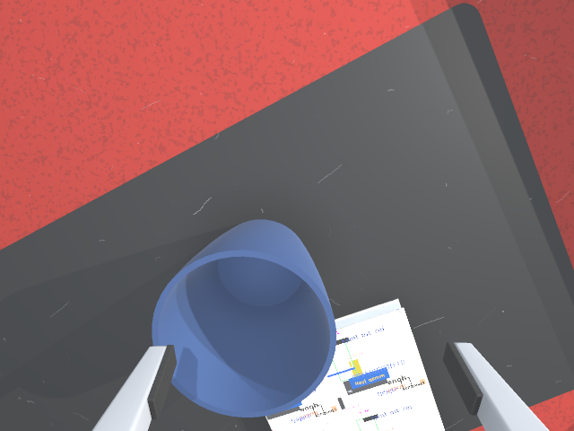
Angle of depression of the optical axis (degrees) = 77
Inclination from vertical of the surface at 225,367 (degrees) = 4
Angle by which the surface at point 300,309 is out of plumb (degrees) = 7
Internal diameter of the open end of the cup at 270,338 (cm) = 8.8
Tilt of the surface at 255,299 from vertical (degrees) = 90
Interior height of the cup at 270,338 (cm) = 10.3
